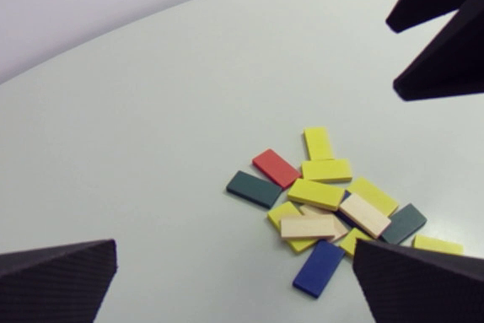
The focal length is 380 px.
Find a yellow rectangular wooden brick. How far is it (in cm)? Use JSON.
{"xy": [329, 170], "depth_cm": 32.0}
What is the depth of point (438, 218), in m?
0.28
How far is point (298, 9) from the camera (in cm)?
54.9
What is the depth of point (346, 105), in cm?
38.4
